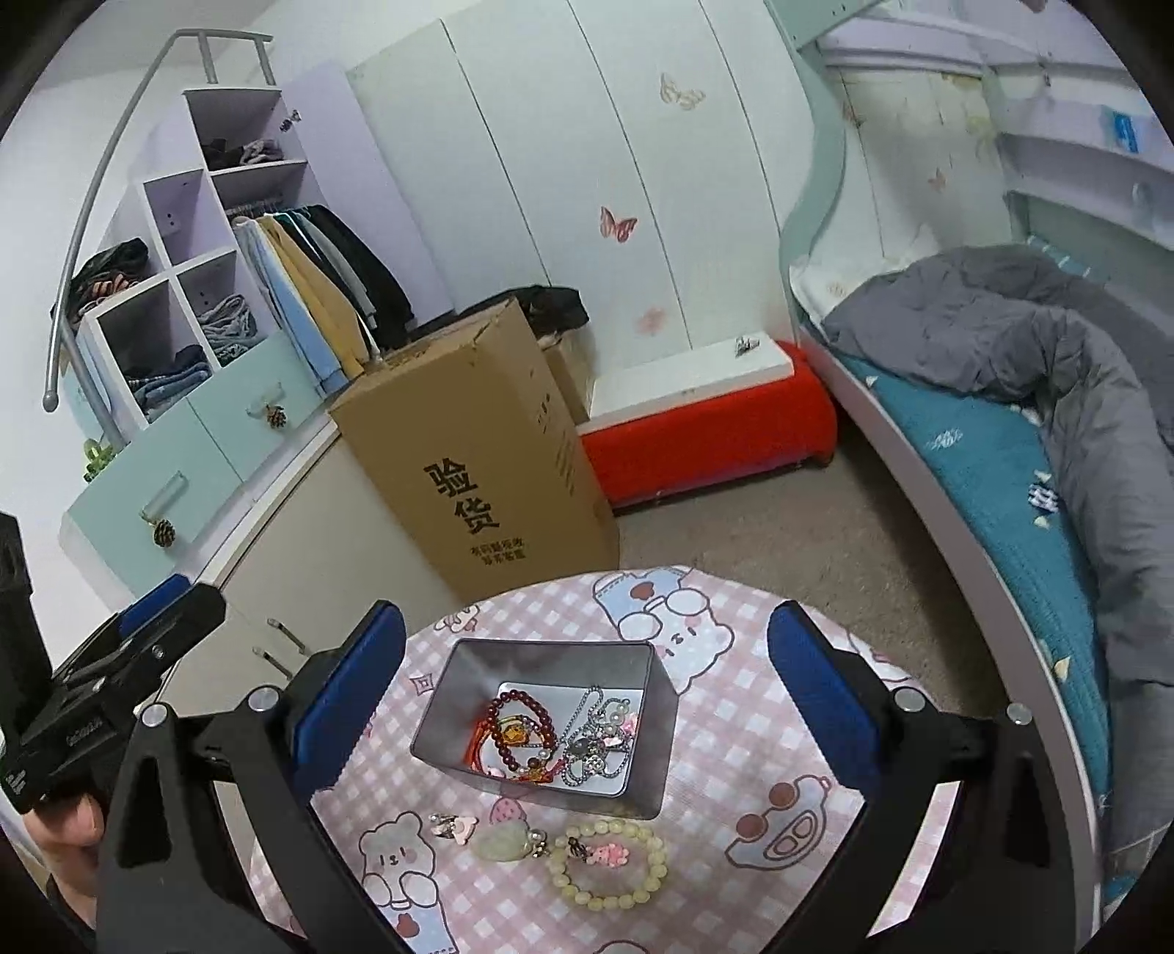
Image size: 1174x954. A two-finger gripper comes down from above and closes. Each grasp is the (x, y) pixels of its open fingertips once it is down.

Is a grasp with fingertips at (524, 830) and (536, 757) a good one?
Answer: Yes

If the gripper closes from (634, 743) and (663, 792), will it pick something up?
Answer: No

